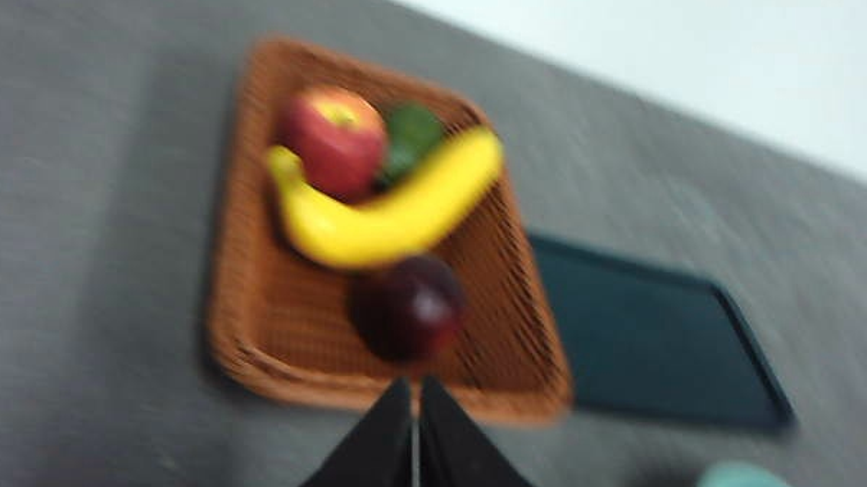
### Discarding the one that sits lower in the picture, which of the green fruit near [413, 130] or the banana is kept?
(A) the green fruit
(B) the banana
A

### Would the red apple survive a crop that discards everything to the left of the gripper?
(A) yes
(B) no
B

